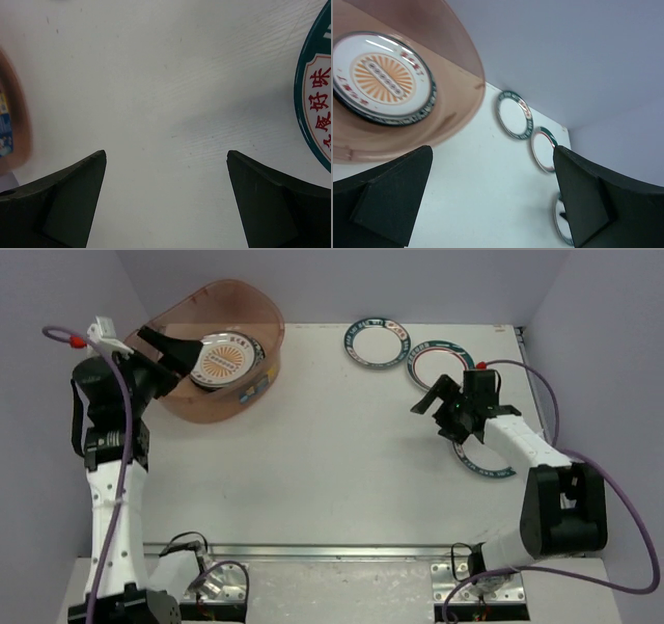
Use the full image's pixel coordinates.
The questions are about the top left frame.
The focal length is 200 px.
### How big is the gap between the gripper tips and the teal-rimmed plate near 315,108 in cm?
I'd put it at 12 cm.

